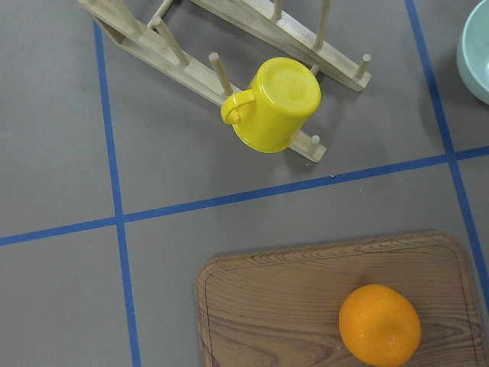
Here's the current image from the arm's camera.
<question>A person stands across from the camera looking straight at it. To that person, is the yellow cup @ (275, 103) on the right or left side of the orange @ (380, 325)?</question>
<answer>Right.</answer>
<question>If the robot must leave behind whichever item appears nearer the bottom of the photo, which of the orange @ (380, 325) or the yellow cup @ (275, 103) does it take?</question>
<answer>The yellow cup.</answer>
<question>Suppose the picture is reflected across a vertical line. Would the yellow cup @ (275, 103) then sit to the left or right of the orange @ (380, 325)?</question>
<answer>Right.</answer>
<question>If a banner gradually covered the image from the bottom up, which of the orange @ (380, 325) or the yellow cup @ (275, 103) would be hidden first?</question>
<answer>The orange.</answer>
